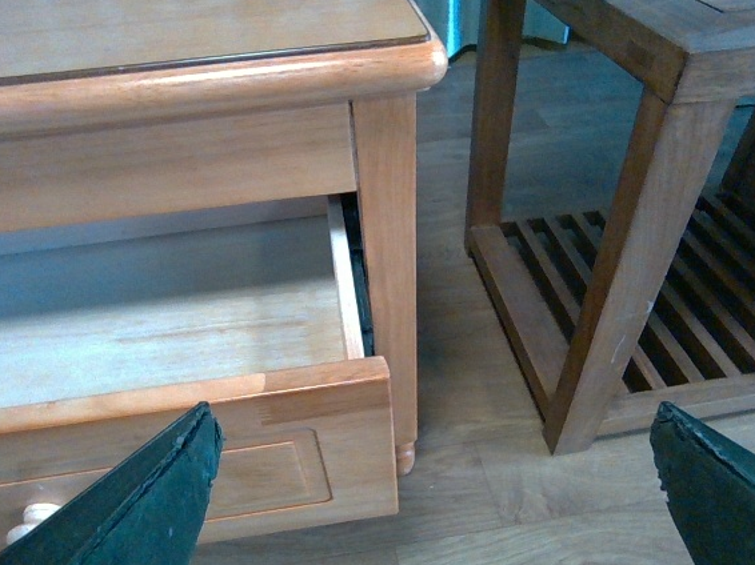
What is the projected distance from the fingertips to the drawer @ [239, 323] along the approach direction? 10.6 in
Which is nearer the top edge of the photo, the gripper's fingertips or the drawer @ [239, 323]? the drawer @ [239, 323]
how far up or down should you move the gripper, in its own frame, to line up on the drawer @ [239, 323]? down 6.1 in
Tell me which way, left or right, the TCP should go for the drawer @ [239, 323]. left
